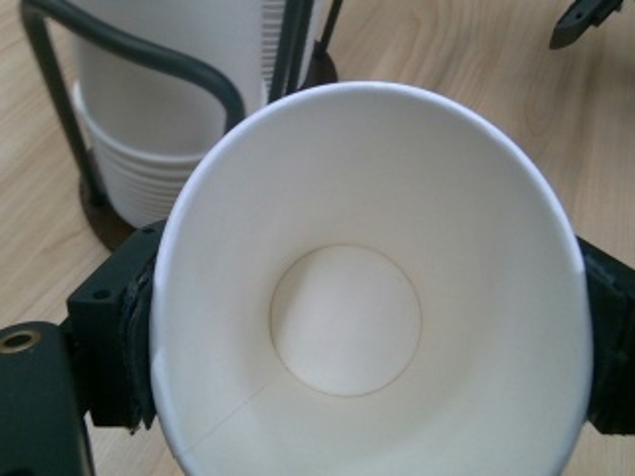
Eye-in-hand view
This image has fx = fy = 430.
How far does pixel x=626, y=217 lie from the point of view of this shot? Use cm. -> 30.7 centimetres.
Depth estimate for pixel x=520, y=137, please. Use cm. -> 32.2 centimetres.
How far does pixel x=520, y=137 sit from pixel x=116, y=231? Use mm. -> 283 millimetres.
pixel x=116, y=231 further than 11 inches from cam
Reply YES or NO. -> NO.
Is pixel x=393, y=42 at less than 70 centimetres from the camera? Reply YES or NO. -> YES.
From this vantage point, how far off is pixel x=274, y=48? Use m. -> 0.228 metres.
